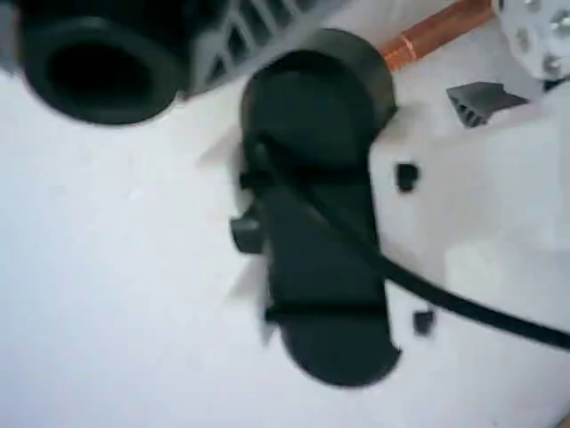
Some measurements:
Query: How much distance separates the camera from the point at (x=509, y=409)? Roughly is fine.
Result: 22 centimeters
